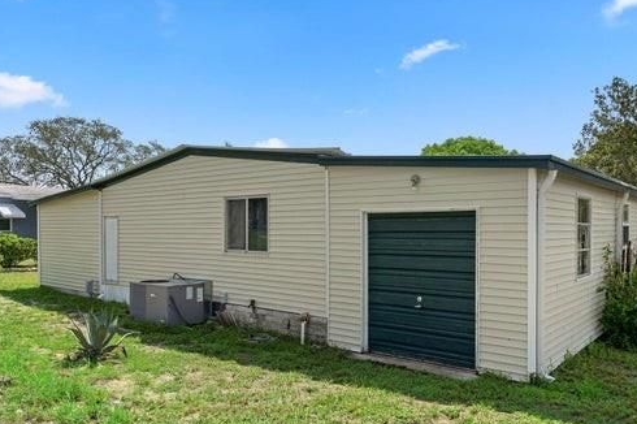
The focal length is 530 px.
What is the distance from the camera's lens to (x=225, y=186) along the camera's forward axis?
33.2ft

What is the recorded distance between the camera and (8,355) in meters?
7.32

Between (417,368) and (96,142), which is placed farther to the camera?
(96,142)

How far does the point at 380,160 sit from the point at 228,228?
3.87 m

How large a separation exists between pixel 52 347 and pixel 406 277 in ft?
17.8

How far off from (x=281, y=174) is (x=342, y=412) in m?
4.86

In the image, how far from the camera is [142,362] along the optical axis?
282 inches

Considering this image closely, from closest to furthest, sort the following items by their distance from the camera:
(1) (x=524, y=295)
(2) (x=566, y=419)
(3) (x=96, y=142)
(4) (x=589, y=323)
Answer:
(2) (x=566, y=419)
(1) (x=524, y=295)
(4) (x=589, y=323)
(3) (x=96, y=142)

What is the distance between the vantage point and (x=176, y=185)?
441 inches

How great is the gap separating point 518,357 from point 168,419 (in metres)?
4.04

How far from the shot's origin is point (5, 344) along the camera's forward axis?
325 inches

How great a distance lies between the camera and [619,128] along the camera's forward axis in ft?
78.1

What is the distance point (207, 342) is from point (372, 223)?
130 inches

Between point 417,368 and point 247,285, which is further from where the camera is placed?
point 247,285

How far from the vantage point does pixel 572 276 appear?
736 centimetres

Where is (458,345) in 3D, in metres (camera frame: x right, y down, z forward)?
(1.84, 1.76, 6.86)

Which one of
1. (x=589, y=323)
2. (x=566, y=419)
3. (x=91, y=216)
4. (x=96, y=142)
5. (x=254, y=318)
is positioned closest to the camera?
(x=566, y=419)

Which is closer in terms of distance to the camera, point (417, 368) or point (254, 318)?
point (417, 368)

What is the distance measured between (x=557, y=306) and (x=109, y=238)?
10325 millimetres

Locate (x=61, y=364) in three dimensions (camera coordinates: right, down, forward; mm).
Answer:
(-3346, 2000, 7034)

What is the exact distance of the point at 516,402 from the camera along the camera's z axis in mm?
5417

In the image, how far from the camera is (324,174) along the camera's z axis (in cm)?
845

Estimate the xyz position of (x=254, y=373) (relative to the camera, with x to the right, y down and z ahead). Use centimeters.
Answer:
(-81, 204, 668)
